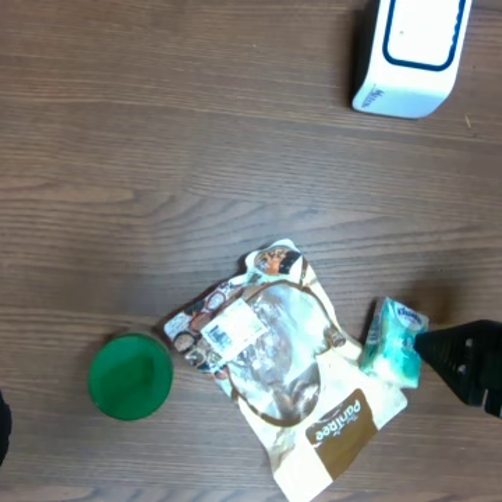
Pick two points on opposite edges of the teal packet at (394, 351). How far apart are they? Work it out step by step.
Actual size ≈ 7.3 cm
Edge pixels: (387, 380), (406, 307)
Size in pixels = √((406 − 387)² + (380 − 307)²) = 75 px
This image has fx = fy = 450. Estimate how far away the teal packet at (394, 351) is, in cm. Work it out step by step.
Distance from the camera = focal length × actual size / size in pixels = 450 × 7.3 / 75 = 43.8 cm
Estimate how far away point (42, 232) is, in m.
0.436
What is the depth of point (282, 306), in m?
0.431
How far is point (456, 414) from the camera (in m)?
0.475
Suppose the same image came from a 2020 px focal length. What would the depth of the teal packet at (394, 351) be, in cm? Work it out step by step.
Distance from the camera = focal length × actual size / size in pixels = 2020 × 7.3 / 75 = 196.6 cm
